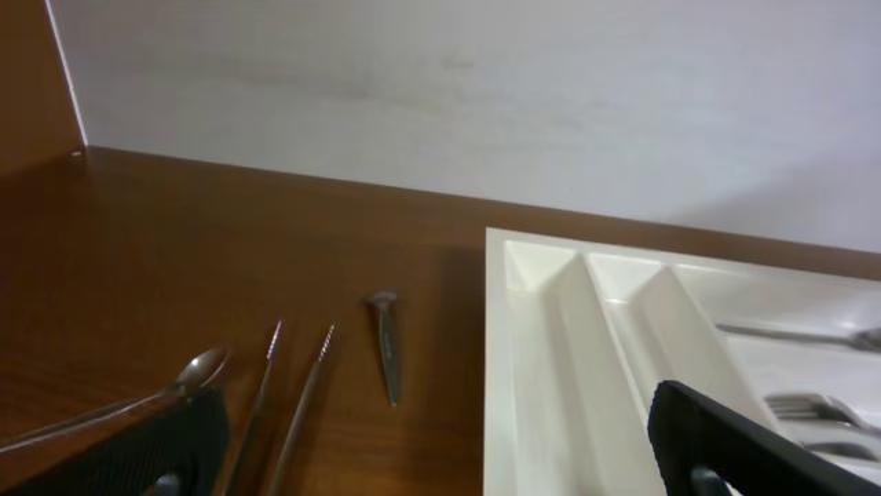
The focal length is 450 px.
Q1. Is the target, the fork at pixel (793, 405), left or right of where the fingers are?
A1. Right

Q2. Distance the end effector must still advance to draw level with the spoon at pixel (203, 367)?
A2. Roughly 16.9 centimeters

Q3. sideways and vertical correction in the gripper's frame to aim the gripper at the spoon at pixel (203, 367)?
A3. 16.5 centimeters left; 13.6 centimeters down

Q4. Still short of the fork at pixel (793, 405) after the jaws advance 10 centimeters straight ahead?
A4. Yes

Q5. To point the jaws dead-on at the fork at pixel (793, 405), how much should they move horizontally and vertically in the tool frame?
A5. 26.5 centimeters right; 18.0 centimeters down

